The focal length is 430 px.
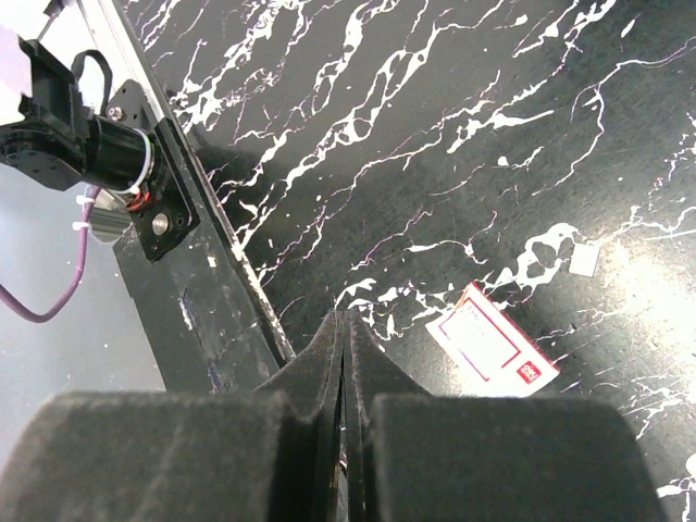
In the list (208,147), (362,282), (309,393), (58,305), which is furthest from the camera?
(58,305)

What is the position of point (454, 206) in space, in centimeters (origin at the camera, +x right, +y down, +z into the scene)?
(6.8, -3.8, 27.3)

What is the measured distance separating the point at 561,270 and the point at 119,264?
404 millimetres

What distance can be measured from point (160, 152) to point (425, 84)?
263 mm

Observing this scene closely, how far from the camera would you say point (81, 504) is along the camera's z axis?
0.095 ft

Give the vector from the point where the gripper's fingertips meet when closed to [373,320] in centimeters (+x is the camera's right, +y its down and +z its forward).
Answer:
(1.9, 1.8, 14.3)

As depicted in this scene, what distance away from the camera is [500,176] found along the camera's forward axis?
26.1 centimetres

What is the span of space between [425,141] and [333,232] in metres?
0.091

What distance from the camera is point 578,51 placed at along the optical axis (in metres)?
0.247

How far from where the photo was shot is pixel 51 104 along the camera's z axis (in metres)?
0.310

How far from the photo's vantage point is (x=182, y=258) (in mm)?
391

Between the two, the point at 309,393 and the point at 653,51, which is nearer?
the point at 309,393

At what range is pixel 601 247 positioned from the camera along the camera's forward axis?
0.231 m

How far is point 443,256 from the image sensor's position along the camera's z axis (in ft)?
0.896

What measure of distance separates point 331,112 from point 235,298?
0.169 m

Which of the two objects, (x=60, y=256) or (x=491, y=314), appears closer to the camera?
(x=491, y=314)

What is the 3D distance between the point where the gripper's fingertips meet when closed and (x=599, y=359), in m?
0.160

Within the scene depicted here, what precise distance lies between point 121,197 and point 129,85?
0.123 meters

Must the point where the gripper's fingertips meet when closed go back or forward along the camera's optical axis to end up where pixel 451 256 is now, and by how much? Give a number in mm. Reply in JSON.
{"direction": "forward", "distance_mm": 122}

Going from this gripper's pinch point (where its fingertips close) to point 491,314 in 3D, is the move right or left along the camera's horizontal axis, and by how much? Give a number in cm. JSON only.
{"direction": "right", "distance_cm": 8.3}

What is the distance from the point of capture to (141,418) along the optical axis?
0.033 m

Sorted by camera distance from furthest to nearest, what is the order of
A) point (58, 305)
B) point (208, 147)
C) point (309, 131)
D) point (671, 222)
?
point (58, 305), point (208, 147), point (309, 131), point (671, 222)

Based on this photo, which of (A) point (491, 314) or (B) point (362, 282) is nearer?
(A) point (491, 314)

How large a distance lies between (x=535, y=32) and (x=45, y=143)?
34.9 cm

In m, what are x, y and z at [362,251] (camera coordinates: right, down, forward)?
(0.010, -0.010, 0.301)

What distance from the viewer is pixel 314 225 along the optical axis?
1.058ft

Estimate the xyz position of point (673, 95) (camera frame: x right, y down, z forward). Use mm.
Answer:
(172, -90, 223)
